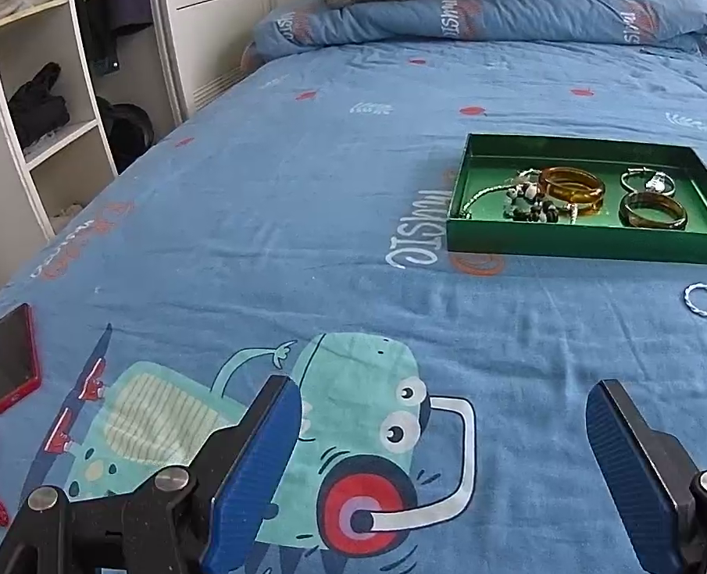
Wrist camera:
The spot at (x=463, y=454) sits 11.4 inches from the camera.
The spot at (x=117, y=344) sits 17.3 inches from the camera.
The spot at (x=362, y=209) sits 21.0 inches from the camera.
